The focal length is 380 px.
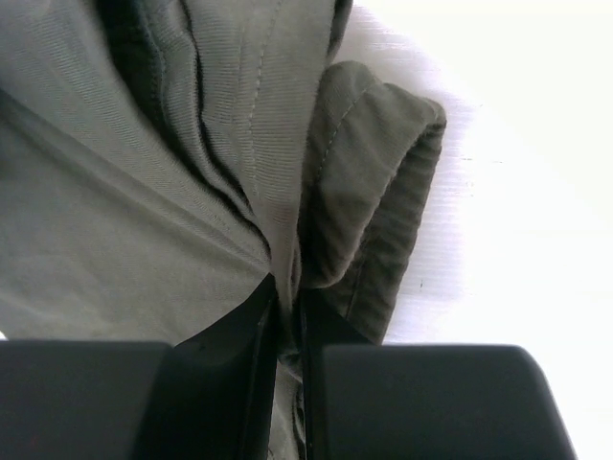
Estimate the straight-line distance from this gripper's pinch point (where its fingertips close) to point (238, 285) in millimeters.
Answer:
30

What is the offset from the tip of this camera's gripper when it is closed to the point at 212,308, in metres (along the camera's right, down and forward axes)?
(-0.039, 0.018, 0.030)

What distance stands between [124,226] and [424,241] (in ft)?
0.448

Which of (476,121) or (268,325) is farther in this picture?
(476,121)

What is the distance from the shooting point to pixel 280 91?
10.7 cm

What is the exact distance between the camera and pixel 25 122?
16.2 centimetres

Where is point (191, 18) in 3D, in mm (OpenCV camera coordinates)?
(-35, -65, 112)

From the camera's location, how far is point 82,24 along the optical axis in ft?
0.400

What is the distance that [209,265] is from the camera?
167mm

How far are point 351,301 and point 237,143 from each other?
74mm

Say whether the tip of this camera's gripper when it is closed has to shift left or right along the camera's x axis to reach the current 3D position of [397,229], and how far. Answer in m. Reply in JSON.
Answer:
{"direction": "right", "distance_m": 0.040}

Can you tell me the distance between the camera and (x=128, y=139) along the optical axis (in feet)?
0.454

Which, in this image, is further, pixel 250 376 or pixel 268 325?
pixel 268 325

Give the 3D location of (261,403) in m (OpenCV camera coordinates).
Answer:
(-0.011, 0.042, 0.093)

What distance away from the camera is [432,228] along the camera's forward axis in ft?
0.524

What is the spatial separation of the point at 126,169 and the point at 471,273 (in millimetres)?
155

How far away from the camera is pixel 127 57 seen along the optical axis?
13.1cm

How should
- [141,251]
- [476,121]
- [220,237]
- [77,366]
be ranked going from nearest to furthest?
1. [77,366]
2. [476,121]
3. [220,237]
4. [141,251]

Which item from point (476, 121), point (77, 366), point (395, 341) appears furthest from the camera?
point (395, 341)

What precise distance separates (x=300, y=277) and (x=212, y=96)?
6.7cm

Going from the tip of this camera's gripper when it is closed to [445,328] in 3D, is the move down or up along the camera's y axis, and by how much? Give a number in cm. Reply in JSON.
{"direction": "down", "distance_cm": 3.0}

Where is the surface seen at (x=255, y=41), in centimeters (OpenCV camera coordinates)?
(-1.5, -5.5, 10.5)

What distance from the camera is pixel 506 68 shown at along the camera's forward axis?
12.1 centimetres

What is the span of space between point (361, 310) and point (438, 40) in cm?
10.0

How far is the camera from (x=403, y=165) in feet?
0.420

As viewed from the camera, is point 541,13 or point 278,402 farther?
point 278,402

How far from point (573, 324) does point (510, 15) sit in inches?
5.43
